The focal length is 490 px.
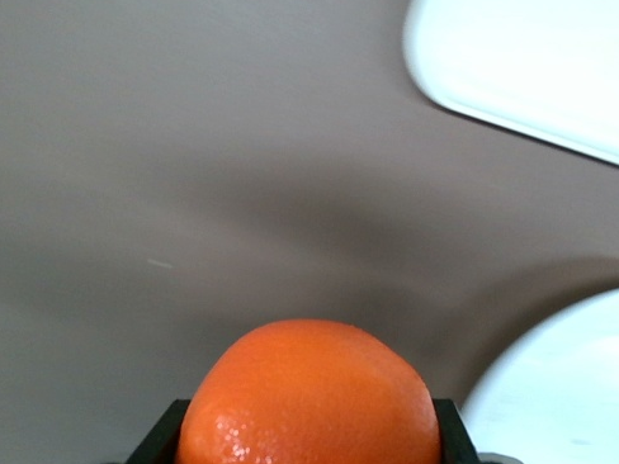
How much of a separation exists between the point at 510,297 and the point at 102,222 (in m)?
0.241

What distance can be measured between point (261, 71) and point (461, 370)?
21.6 cm

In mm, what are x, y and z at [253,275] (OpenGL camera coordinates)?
(-32, -25, -286)

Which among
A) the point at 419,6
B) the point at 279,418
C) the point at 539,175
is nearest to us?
the point at 279,418

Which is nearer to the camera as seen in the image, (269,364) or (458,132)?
(269,364)

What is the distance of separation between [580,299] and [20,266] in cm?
33.0

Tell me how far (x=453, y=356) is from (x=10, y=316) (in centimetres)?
26.3

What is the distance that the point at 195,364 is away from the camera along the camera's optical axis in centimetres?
30.2

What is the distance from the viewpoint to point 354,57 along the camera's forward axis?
0.254 metres

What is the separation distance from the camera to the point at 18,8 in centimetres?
24.6

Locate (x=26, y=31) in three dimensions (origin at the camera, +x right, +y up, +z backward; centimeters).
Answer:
(-13.8, 9.8, -24.9)

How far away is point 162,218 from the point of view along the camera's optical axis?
0.276m

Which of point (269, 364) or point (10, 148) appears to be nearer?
point (269, 364)

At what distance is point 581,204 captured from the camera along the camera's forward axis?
277 millimetres

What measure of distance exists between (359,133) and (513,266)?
123mm

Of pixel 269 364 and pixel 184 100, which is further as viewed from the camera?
pixel 184 100

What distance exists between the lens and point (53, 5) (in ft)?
0.807

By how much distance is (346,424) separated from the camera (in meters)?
0.112

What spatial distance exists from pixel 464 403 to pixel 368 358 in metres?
0.222

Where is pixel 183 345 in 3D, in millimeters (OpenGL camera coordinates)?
(-75, -68, -298)

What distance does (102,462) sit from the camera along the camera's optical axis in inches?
12.63

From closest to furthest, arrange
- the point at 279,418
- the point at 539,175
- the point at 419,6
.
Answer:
1. the point at 279,418
2. the point at 419,6
3. the point at 539,175

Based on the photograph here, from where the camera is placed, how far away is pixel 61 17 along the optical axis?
24.7 cm
